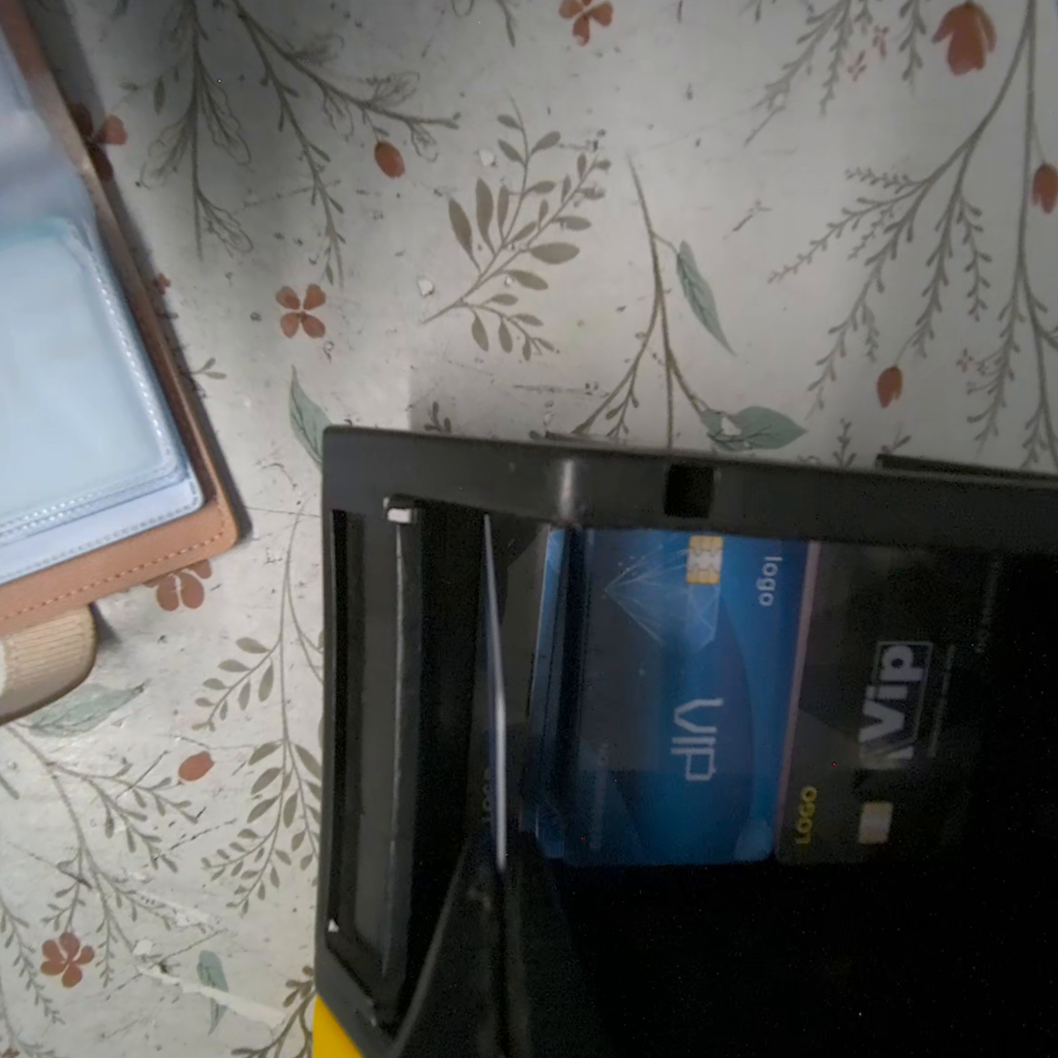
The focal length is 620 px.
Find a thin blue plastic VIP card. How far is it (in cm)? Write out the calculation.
Pixel: (668, 636)
Edges: (534, 689), (788, 712)
Apparent size = √((788 - 534)² + (712 - 689)²) = 255 px
Real size ≈ 6.5 cm
Distance = focal length × real size / apparent size = 620 × 6.5 / 255 = 15.8 cm
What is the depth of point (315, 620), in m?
0.16
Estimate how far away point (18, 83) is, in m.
0.13
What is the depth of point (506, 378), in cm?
15.4
